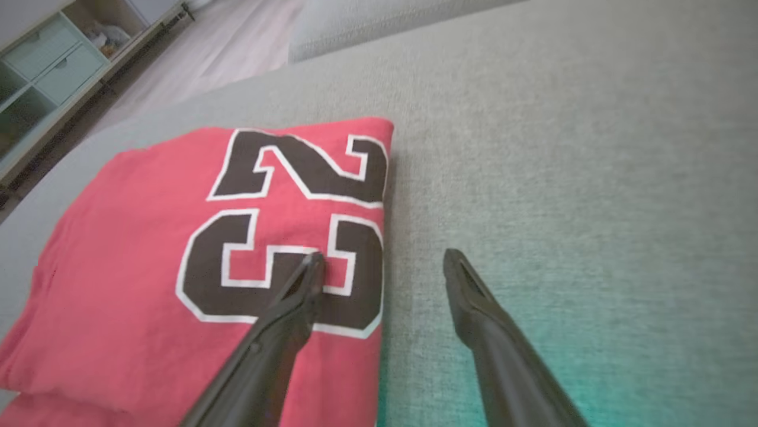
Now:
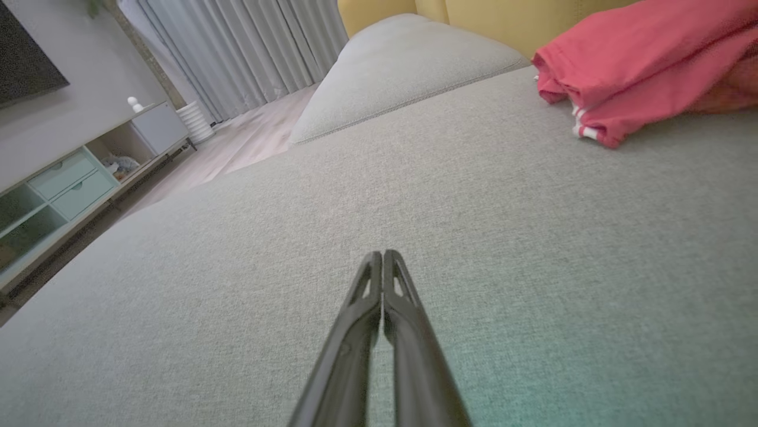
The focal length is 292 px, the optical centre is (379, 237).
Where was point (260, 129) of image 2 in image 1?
out of view
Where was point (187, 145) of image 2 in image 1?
[184, 12]
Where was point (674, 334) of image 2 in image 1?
out of view
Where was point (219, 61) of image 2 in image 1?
out of view
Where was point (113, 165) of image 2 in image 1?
[100, 36]
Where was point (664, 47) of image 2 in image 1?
out of view
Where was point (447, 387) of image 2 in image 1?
on the gripper
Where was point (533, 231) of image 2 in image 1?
out of view
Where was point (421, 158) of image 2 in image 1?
[519, 198]
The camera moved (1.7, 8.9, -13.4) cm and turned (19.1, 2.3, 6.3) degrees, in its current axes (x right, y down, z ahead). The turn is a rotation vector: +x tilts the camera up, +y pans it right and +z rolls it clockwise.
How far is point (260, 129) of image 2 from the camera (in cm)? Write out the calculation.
Same point in image 1: out of view, so can't triangulate
Depth by eye ≈ 254.9 cm
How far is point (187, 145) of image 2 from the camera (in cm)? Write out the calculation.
Same point in image 1: (184, 12)
Lens distortion: too large to triangulate
Depth by eye ≈ 303.5 cm
